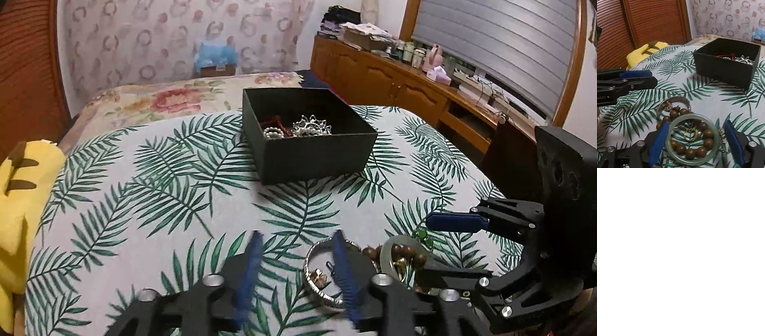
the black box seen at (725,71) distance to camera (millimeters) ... 194
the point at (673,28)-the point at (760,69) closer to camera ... point at (760,69)
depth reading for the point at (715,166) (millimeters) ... 99
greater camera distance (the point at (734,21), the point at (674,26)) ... point at (734,21)
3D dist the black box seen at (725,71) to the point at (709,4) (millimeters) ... 2142
